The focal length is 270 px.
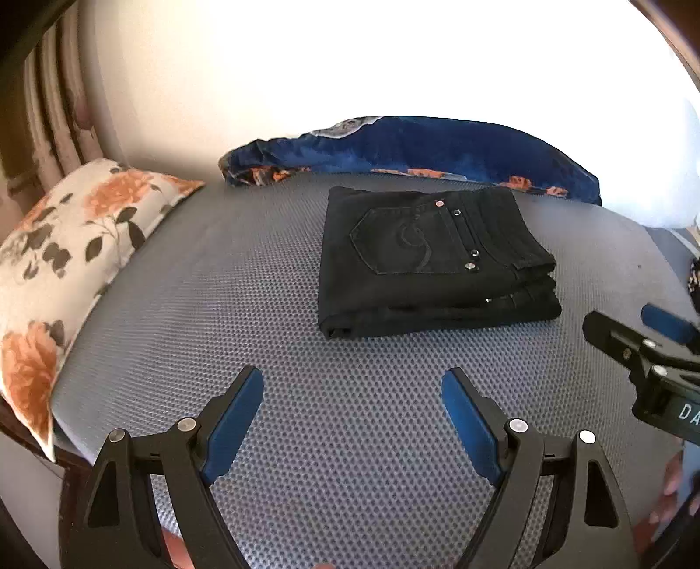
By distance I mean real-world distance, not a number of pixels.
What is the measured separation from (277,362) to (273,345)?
0.064 feet

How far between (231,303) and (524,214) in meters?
0.467

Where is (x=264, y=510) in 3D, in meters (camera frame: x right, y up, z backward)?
(-0.066, -0.168, -0.152)

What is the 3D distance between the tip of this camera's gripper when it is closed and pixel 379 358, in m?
0.112

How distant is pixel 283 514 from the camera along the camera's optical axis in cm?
15.0

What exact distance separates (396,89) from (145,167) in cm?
77.7

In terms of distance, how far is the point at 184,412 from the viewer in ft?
0.682

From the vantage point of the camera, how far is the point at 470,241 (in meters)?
0.283

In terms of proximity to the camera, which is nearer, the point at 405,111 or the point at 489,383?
the point at 489,383

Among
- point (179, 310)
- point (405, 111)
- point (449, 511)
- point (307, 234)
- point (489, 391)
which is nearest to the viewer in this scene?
point (449, 511)

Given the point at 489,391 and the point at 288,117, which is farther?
the point at 288,117

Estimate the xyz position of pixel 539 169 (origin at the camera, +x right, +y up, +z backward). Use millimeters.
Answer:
(365, 240, -386)

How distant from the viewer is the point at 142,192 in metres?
0.417

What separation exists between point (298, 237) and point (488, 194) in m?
0.266

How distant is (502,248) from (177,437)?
31.8 cm

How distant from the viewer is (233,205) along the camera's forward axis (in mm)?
456

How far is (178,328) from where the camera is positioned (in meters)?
0.276

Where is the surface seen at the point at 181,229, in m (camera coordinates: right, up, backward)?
(-0.316, 0.121, -0.427)

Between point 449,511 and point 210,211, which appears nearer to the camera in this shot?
point 449,511

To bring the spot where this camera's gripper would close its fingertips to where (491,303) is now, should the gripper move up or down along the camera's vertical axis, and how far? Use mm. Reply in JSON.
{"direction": "up", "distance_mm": 26}

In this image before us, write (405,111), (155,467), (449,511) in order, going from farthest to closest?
1. (405,111)
2. (449,511)
3. (155,467)

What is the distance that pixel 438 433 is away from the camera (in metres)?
0.186

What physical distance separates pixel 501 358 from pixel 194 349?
31.5cm

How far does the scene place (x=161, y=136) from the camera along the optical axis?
21.14 inches

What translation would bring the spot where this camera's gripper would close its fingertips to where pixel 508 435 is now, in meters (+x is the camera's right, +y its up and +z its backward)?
(0.050, -0.010, 0.065)

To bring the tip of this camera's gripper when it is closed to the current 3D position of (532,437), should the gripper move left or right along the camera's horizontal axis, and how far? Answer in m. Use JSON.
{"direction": "right", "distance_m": 0.057}

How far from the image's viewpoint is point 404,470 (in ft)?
0.561
